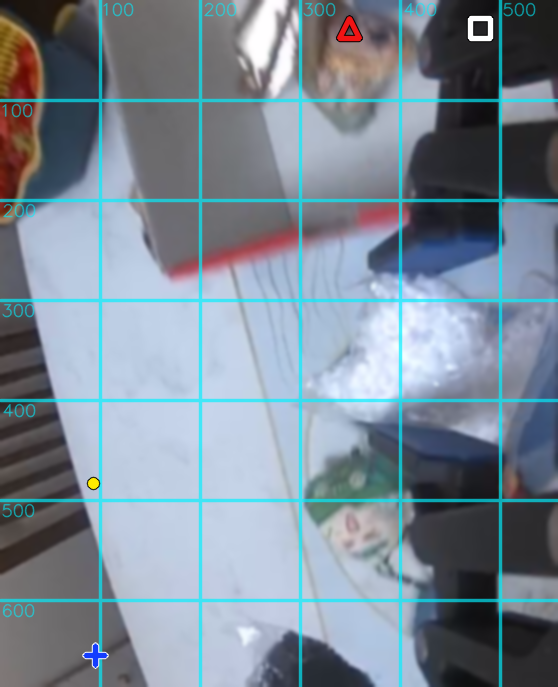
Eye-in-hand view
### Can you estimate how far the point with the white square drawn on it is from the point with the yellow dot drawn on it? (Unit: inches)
about 24.8 in

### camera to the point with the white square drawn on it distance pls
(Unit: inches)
about 2.9 in

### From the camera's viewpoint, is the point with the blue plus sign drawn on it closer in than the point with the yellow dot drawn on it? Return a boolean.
false

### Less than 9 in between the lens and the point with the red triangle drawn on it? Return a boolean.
false

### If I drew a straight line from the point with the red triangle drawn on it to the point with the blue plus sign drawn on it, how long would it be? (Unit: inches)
about 55.7 in

